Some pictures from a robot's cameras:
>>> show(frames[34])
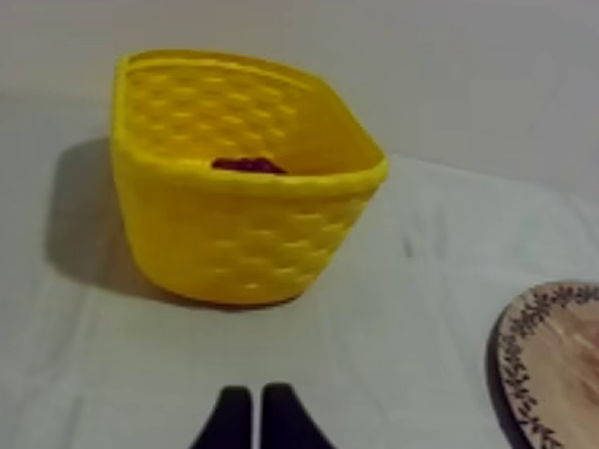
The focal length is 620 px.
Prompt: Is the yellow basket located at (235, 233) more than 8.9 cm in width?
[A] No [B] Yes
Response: [B] Yes

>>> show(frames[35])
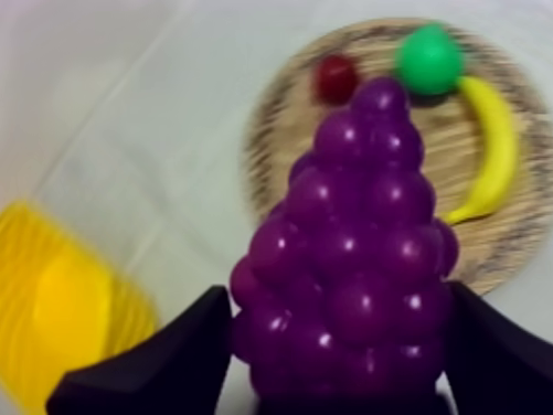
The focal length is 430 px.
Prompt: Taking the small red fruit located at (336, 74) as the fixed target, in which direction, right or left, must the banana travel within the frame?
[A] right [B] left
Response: [B] left

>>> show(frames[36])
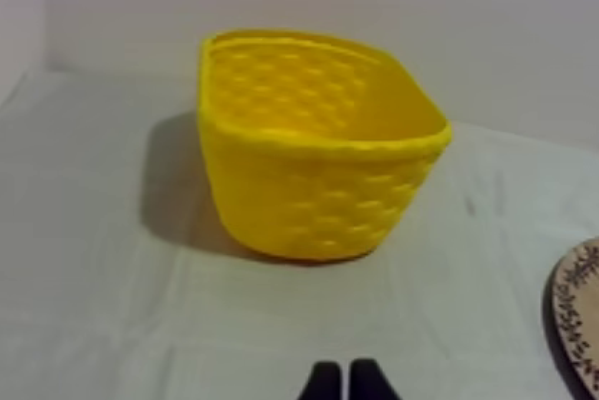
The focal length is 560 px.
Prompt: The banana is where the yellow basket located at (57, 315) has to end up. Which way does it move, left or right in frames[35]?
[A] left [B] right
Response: [B] right

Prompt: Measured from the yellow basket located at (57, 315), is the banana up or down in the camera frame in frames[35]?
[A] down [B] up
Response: [B] up

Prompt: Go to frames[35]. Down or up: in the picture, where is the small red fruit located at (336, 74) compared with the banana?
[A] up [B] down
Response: [A] up

